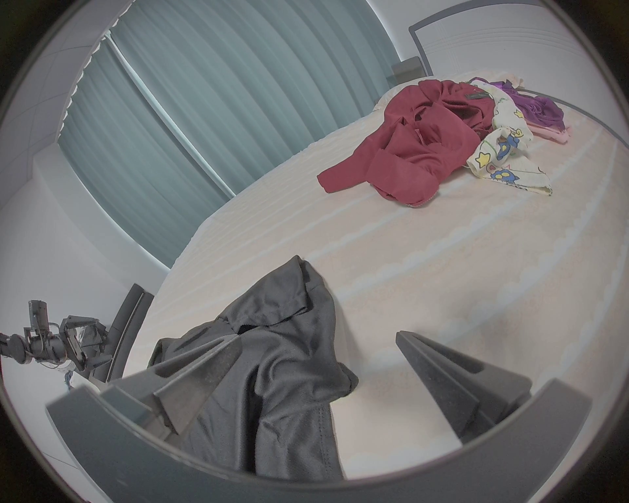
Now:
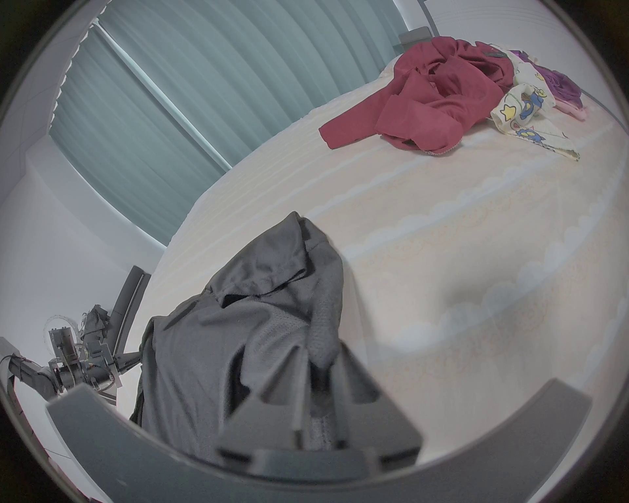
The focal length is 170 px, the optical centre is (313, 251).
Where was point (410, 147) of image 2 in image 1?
[394, 199]
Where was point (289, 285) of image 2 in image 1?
[292, 318]
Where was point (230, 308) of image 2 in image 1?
[243, 336]
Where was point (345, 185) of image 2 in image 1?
[338, 232]
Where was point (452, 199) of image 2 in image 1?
[422, 250]
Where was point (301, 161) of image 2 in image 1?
[301, 202]
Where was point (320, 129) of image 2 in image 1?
[318, 176]
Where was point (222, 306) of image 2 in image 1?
[237, 333]
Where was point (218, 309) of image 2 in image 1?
[232, 336]
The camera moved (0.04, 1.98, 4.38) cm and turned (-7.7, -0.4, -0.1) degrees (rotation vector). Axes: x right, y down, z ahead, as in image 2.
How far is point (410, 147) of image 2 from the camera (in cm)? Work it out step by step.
Match in image 1: (394, 199)
Lens distortion: too large to triangulate
Depth by eye ≈ 16.4 cm
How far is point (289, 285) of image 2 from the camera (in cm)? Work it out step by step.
Match in image 1: (292, 318)
Lens distortion: small
Without the rotation = (292, 318) rotated by (7.7, 0.4, 0.1) degrees = (294, 293)
Parallax in y = 293 − 285 = 8 px, too small to triangulate
Depth by eye ≈ 13.9 cm
